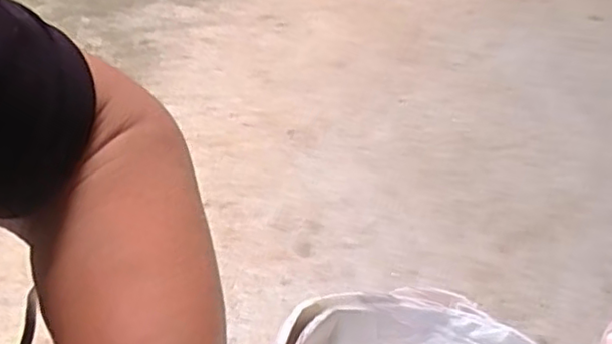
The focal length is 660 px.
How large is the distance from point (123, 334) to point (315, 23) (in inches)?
50.60

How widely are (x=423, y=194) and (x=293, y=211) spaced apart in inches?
8.29

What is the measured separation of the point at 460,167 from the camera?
1086 millimetres

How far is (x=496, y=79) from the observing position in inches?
49.13

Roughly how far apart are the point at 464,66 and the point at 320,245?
518mm

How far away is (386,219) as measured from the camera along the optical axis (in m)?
1.016

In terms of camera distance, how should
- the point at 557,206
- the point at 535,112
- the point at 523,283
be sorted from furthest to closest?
the point at 535,112, the point at 557,206, the point at 523,283

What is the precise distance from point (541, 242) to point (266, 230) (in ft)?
1.357

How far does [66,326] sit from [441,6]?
134.0 cm

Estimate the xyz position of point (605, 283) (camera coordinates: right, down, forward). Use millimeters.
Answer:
(416, 156, 909)

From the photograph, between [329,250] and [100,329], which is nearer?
[100,329]

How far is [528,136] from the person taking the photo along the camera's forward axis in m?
1.129

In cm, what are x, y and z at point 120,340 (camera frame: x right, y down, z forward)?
(-6.1, 5.5, 20.9)

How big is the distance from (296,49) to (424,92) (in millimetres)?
295

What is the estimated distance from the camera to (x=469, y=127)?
3.773ft

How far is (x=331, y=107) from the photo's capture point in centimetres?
124.4

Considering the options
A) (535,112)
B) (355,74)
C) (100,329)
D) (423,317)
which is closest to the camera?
(100,329)

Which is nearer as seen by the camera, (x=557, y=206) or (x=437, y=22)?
(x=557, y=206)

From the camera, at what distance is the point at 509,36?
1.356 metres

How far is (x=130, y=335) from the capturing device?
21.1 centimetres

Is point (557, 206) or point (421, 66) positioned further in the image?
point (421, 66)

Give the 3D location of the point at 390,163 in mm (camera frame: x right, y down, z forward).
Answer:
(142, -11, 1107)

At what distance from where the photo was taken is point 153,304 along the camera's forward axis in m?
0.218
